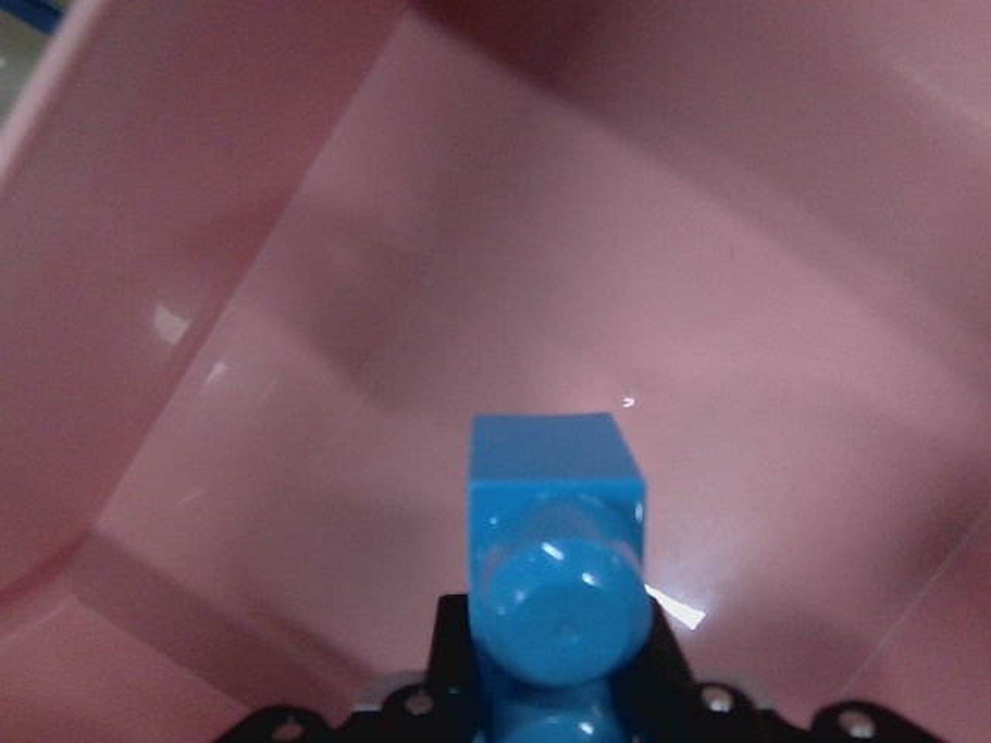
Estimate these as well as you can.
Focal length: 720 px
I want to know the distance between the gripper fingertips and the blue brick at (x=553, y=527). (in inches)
1.7 inches
